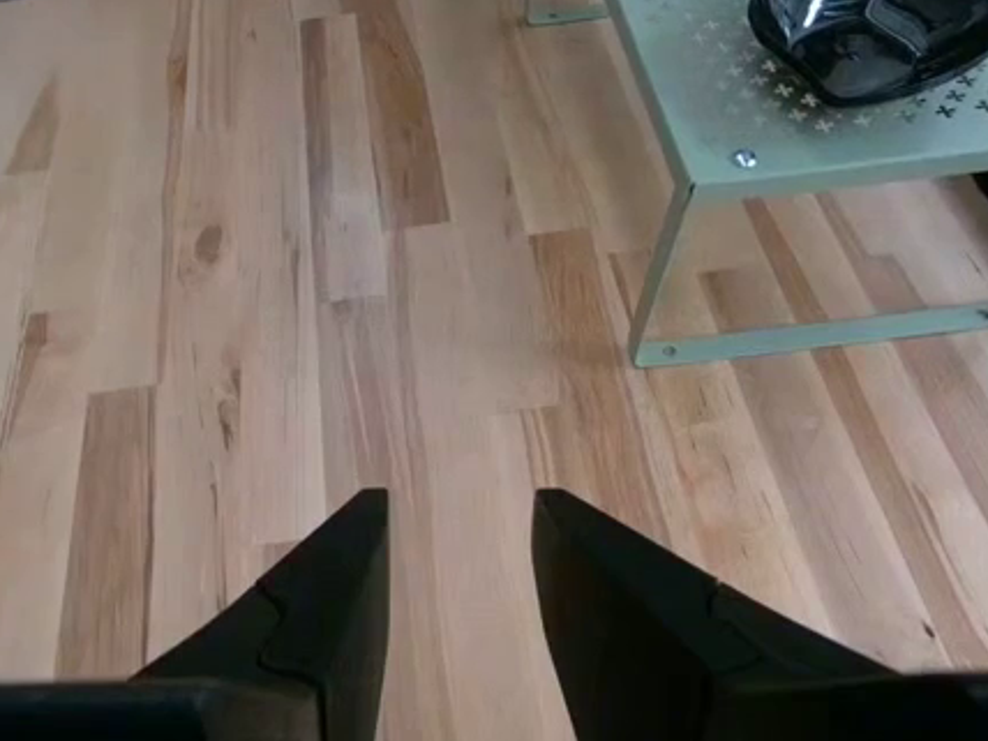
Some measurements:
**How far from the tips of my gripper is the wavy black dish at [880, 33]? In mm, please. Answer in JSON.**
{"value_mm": 295}

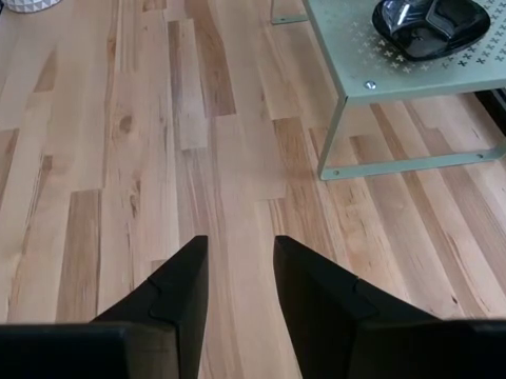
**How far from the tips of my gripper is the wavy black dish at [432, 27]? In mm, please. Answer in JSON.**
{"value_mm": 295}

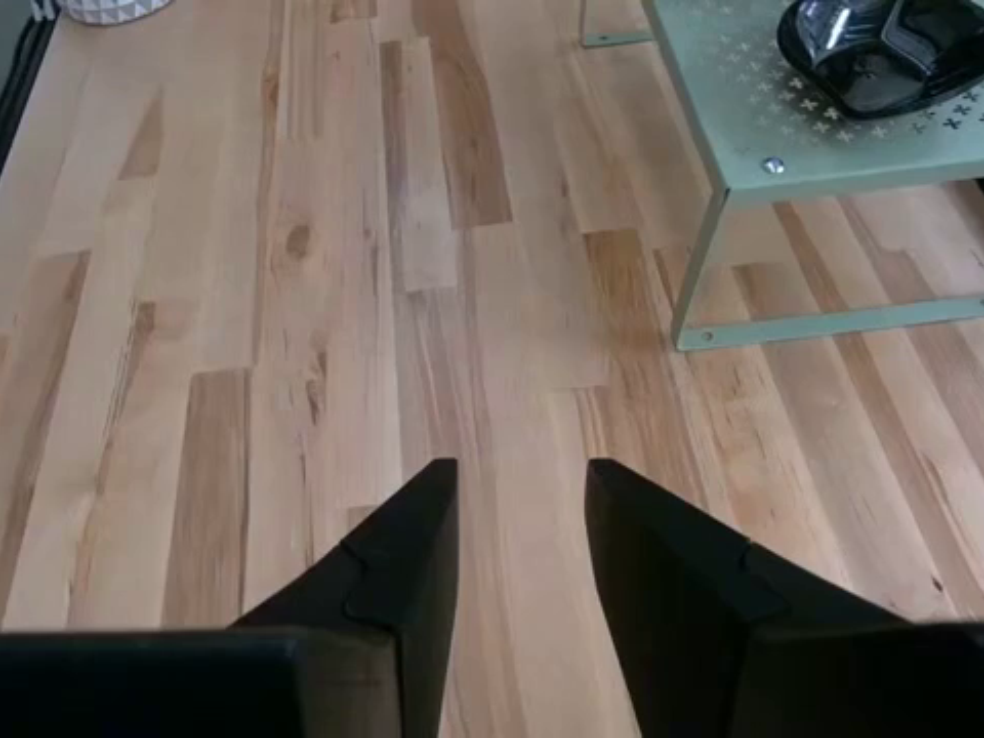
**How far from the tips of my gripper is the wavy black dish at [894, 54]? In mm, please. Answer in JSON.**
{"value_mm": 295}

